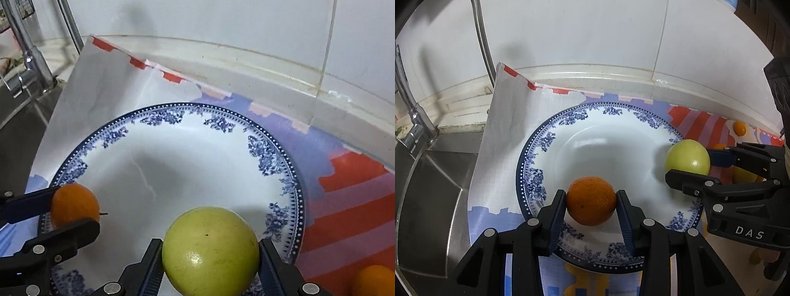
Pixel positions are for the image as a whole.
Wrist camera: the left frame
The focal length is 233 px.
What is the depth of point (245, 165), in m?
0.185
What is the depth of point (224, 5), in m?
0.168
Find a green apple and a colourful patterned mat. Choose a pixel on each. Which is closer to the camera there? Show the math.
Green apple: pixel (211, 254), depth ~ 9.3 cm
Colourful patterned mat: pixel (377, 193), depth ~ 16.2 cm
Compare the depths: 9.3 < 16.2
Closer to the camera: green apple
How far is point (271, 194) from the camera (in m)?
0.166
